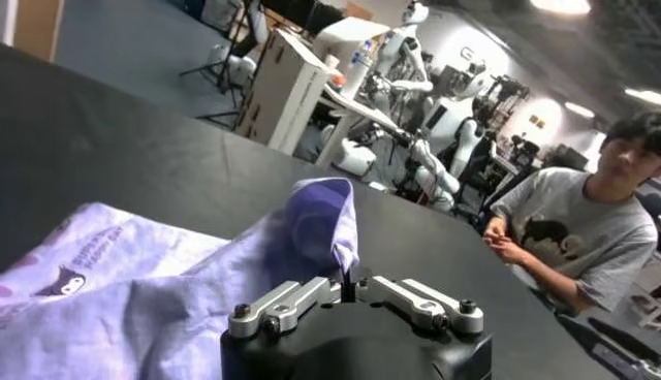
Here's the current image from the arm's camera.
which one is more distant the point at column 442, row 156 or the point at column 184, row 122
Answer in a sentence. -> That would be the point at column 442, row 156.
which is nearer, the point at column 252, row 126 or the point at column 66, row 261
Answer in a sentence. -> It's the point at column 66, row 261.
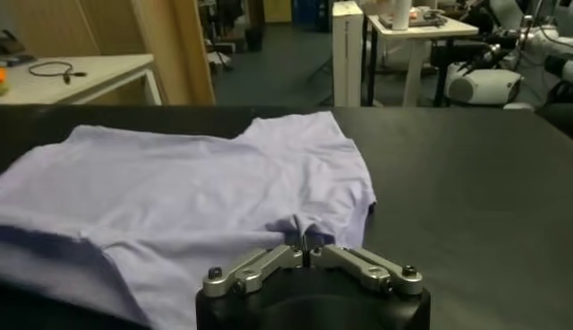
which one is more distant the shirt located at column 180, row 189 or the point at column 370, row 84
Answer in a sentence. -> That would be the point at column 370, row 84.
which is nearer, the point at column 243, row 248 or the point at column 386, row 185
Answer in a sentence. -> It's the point at column 243, row 248.
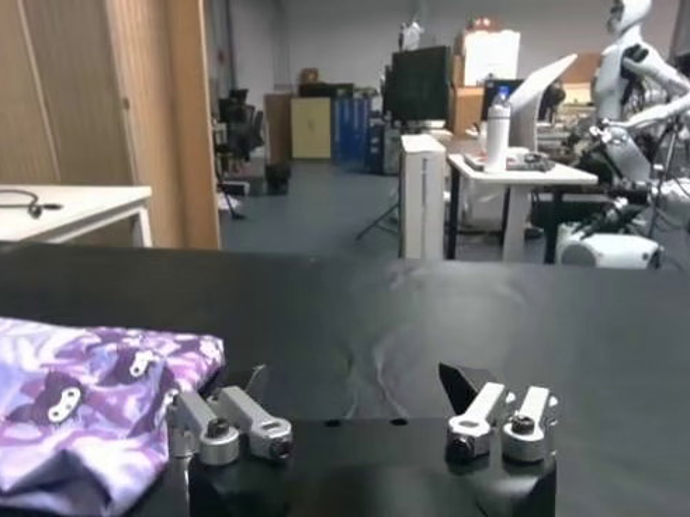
which one is more distant the purple T-shirt located at column 28, row 399 or the white table located at column 51, row 210
Answer in a sentence. -> That would be the white table.
which is nearer, the white cart located at column 520, row 174 or the black table located at column 471, row 329
Answer in a sentence. -> It's the black table.
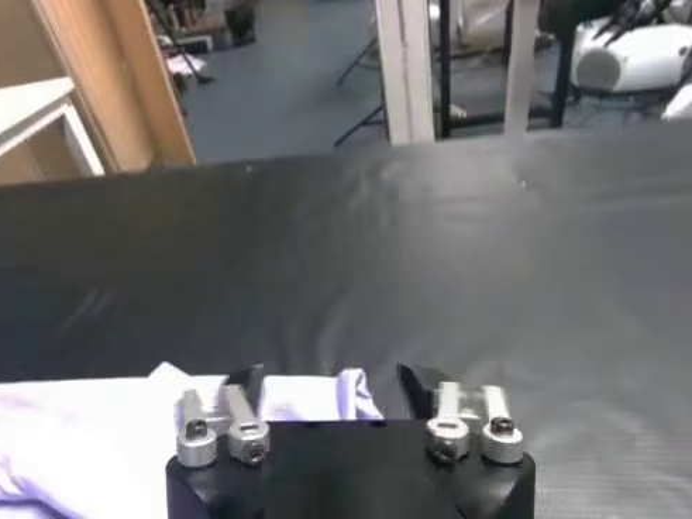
which one is more distant the point at column 558, row 425 or the point at column 322, row 34
Answer in a sentence. -> That would be the point at column 322, row 34.
which is nearer, the shirt located at column 309, row 395 or the point at column 541, row 45
Answer in a sentence. -> It's the shirt located at column 309, row 395.
